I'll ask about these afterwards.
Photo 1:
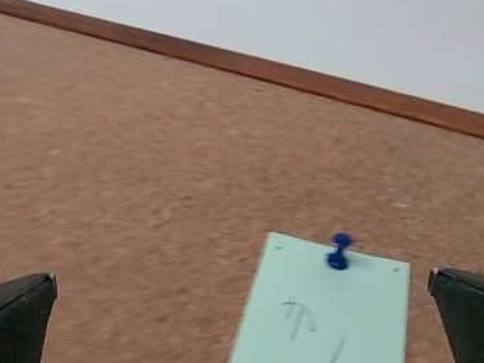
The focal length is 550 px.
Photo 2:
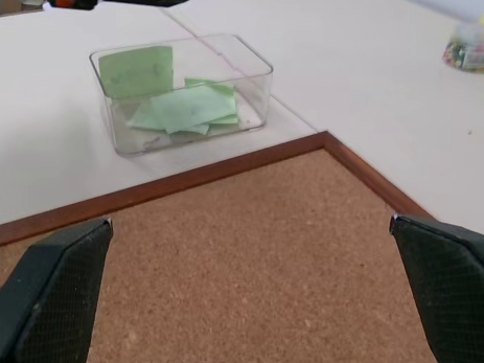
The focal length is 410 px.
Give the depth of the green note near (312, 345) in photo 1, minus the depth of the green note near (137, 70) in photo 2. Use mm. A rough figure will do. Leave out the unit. -230
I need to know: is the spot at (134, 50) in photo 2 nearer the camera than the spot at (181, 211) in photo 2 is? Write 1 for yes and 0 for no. 0
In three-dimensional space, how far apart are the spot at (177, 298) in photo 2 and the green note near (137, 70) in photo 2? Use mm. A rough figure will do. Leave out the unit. 256
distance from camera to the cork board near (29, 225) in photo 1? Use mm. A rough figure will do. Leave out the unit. 201
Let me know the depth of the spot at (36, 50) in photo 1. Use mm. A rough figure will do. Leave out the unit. 304
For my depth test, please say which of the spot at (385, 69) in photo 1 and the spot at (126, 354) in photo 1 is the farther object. spot at (385, 69) in photo 1
